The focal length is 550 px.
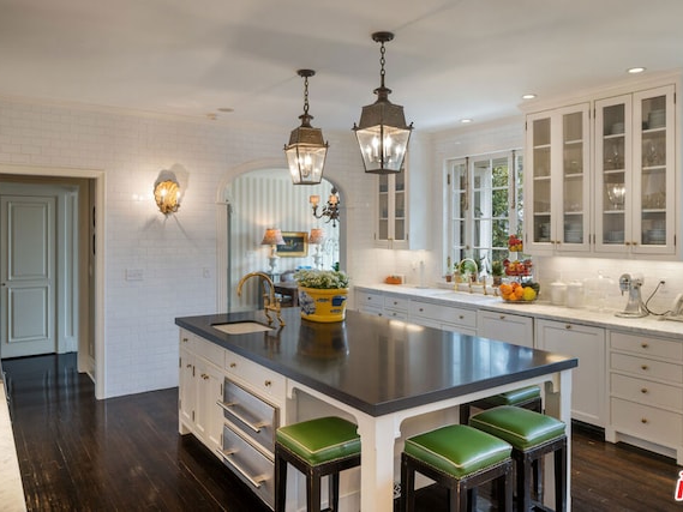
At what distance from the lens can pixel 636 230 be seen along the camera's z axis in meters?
4.12

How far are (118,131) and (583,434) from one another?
4807 mm

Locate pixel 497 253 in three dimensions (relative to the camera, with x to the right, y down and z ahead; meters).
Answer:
(1.67, -0.03, 5.89)

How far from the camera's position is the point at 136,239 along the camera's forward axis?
17.5 ft

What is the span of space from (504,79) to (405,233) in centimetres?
249

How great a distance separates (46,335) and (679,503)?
6830 millimetres

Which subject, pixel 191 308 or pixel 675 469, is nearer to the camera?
pixel 675 469

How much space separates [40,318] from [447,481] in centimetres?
639

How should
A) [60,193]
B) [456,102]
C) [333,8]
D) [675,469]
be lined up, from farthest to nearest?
[60,193], [456,102], [675,469], [333,8]

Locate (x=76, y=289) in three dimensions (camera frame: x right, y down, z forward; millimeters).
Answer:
(-3382, 429, 7100)

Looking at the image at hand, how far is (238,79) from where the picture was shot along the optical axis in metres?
4.23

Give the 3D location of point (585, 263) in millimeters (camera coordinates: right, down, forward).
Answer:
(2144, 63, 4833)

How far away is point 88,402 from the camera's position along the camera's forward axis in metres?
5.05

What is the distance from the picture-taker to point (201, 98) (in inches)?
190

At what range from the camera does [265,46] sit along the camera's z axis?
347 centimetres

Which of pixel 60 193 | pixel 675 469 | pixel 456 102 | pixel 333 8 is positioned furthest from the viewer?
pixel 60 193

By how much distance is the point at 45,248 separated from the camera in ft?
22.8

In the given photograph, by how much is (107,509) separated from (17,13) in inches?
108

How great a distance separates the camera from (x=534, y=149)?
4843 mm

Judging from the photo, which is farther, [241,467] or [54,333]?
[54,333]

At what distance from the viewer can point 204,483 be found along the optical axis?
3393mm

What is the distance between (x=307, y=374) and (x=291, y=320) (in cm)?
151

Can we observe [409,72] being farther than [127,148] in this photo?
No
